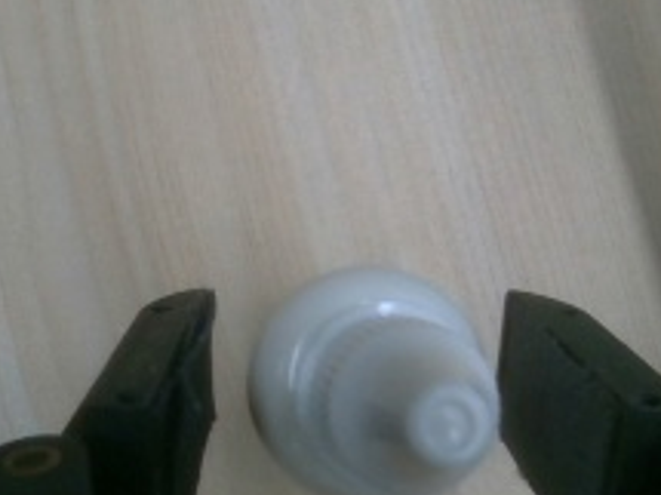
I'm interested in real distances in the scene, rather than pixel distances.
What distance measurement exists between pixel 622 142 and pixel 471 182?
3.3 cm

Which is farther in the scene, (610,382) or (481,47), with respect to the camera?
(481,47)

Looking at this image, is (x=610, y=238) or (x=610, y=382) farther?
(x=610, y=238)

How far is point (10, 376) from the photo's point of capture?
0.411 feet

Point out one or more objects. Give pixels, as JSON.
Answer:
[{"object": "small white bottle", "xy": [373, 385]}]

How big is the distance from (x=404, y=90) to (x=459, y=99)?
0.038 ft

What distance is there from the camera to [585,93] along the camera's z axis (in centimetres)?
14.3

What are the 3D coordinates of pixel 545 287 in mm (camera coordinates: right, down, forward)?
(43, 8, 138)

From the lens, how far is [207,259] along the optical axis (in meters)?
0.131

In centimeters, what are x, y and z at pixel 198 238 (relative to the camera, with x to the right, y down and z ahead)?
(-2.6, -0.2, 13.1)

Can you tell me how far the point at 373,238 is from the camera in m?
0.135

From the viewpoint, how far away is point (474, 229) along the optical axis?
5.41 inches

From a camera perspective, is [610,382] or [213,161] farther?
[213,161]

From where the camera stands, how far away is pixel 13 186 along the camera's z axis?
0.129 metres

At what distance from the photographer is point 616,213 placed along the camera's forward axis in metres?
0.141

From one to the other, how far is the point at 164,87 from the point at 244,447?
7.3cm

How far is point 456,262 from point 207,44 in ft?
0.217

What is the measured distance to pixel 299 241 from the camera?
133 millimetres
